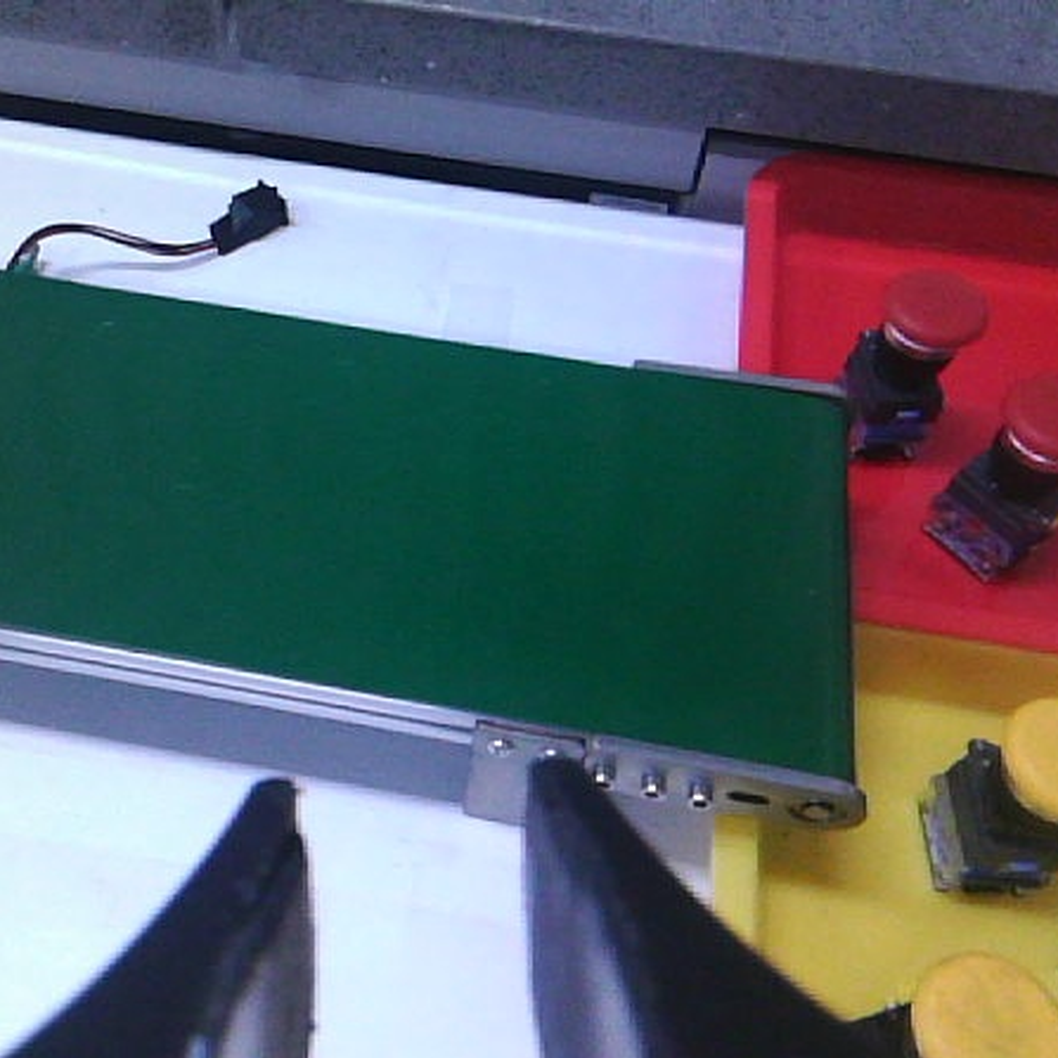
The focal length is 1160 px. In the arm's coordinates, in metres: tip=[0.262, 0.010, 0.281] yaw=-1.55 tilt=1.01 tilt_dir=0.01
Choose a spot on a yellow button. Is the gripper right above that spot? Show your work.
Yellow button: at (988, 1028)
Where the gripper would land: below the picture
Gap right in the picture ≈ 0.142 m
Gap up in the picture ≈ 0.034 m
Picture right, in the arm's axes = (cos(yaw), sin(yaw)) = (cos(-1.55), sin(-1.55)) = (0.021, -1.000)
Picture up, in the arm's axes = (-sin(yaw), cos(yaw)) = (1.000, 0.021)
Move = gap right × picture right + gap up × picture up = 0.142 × (0.021, -1.000) + 0.034 × (1.000, 0.021) = (0.037, -0.141) m
New position = tip + move = (0.262, 0.010) + (0.037, -0.141) = (0.299, -0.131) m
Length of the move = √(0.037² + (-0.141)²) = 0.146 m
Lined up (within 0.02 m)? 0.146 ≥ 0.02, so no
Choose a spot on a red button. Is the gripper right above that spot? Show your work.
Red button: at (936, 306)
Where the gripper would land: below the picture
Gap right in the picture ≈ 0.193 m
Gap up in the picture ≈ 0.282 m
Picture right, in the arm's axes = (cos(yaw), sin(yaw)) = (cos(-1.55), sin(-1.55)) = (0.021, -1.000)
Picture up, in the arm's axes = (-sin(yaw), cos(yaw)) = (1.000, 0.021)
Move = gap right × picture right + gap up × picture up = 0.193 × (0.021, -1.000) + 0.282 × (1.000, 0.021) = (0.286, -0.187) m
New position = tip + move = (0.262, 0.010) + (0.286, -0.187) = (0.548, -0.177) m
Length of the move = √(0.286² + (-0.187)²) = 0.342 m
Lined up (within 0.02 m)? 0.342 ≥ 0.02, so no
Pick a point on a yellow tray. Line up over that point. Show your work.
Yellow tray: at (846, 912)
Where the gripper would land: below the picture
Gap right in the picture ≈ 0.142 m
Gap up in the picture ≈ 0.089 m
Picture right, in the arm's axes = (cos(yaw), sin(yaw)) = (cos(-1.55), sin(-1.55)) = (0.021, -1.000)
Picture up, in the arm's axes = (-sin(yaw), cos(yaw)) = (1.000, 0.021)
Move = gap right × picture right + gap up × picture up = 0.142 × (0.021, -1.000) + 0.089 × (1.000, 0.021) = (0.092, -0.140) m
New position = tip + move = (0.262, 0.010) + (0.092, -0.140) = (0.354, -0.130) m
Length of the move = √(0.092² + (-0.140)²) = 0.168 m
Lined up to begin with (within 0.02 m)? 0.168 ≥ 0.02, so no
